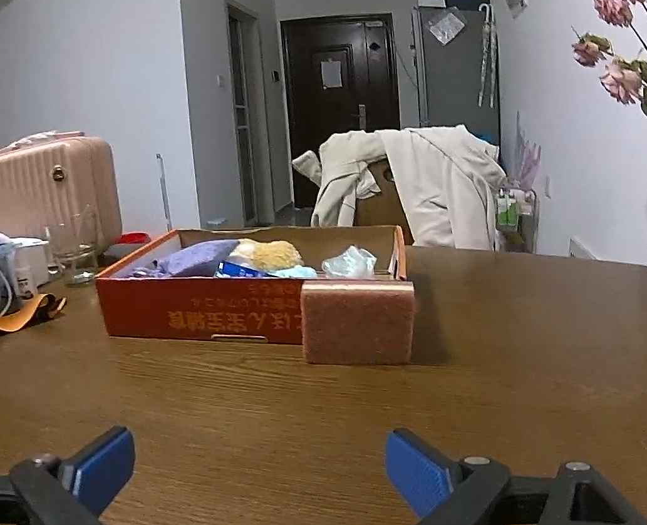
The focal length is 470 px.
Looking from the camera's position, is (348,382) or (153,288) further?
(153,288)

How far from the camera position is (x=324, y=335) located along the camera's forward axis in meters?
0.41

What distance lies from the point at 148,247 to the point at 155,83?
8.678ft

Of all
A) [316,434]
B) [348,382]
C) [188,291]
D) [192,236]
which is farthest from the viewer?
[192,236]

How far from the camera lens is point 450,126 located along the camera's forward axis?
9.892 feet

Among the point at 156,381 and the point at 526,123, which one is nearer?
the point at 156,381

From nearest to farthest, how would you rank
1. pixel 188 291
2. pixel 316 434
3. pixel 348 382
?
pixel 316 434, pixel 348 382, pixel 188 291

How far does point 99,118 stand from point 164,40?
2.397ft

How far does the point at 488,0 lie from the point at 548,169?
5.474ft

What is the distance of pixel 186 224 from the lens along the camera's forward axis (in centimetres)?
306.8

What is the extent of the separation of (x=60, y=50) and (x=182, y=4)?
40.07 inches

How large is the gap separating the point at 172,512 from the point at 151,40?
3.12 metres

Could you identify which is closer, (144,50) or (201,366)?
(201,366)

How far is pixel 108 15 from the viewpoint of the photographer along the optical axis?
2.67 m

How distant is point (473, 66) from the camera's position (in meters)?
2.84

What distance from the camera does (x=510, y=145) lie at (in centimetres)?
264.4

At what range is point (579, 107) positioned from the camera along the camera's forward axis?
1.37 metres

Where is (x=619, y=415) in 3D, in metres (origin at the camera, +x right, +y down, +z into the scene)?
(0.252, 0.114, 0.316)

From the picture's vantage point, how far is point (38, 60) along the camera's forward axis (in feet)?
9.31

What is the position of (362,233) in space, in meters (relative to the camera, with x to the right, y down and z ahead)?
(0.053, -0.040, 0.638)

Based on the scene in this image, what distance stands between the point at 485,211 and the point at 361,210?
349 mm

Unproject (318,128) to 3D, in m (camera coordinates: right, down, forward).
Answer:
(-0.028, -1.438, 4.865)

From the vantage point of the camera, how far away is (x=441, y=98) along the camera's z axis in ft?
9.73
